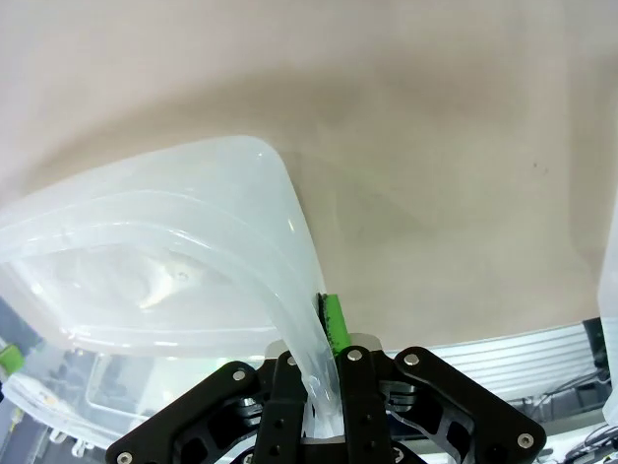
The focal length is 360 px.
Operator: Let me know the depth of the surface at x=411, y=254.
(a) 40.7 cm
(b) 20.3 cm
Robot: b
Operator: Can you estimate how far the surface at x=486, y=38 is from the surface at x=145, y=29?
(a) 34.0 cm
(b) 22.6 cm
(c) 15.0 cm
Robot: c
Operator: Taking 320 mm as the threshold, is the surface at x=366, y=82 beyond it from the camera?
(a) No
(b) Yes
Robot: a
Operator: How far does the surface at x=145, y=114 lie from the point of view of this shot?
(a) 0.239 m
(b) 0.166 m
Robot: b
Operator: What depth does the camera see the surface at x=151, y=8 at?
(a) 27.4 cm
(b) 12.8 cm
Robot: b
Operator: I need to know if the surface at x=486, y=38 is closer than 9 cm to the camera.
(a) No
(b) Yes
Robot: a
